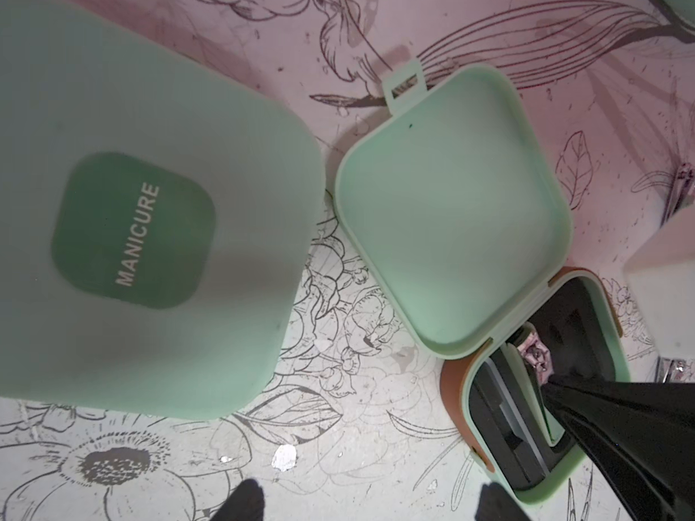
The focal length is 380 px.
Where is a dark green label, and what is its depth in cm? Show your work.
Pixel: (133, 232)
Endpoints: (113, 297), (153, 165)
Apparent span = √((153 − 113)² + (297 − 165)²) = 138 px
Actual span ≈ 4.0 cm
Depth = focal length × actual span / apparent span = 380 × 4.0 / 138 = 11.0 cm
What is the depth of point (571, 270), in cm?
21.1
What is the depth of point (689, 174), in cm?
25.0
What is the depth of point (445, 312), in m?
0.20
